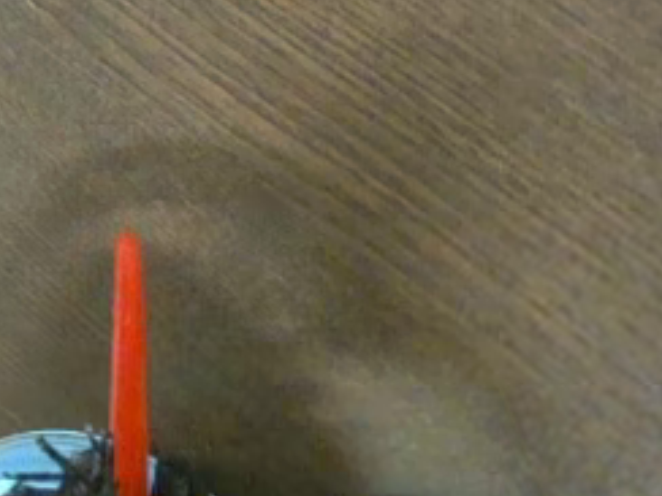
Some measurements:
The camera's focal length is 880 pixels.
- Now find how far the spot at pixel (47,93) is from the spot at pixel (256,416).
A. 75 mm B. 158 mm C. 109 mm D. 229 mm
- C
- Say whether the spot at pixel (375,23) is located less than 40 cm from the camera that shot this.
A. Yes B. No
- A
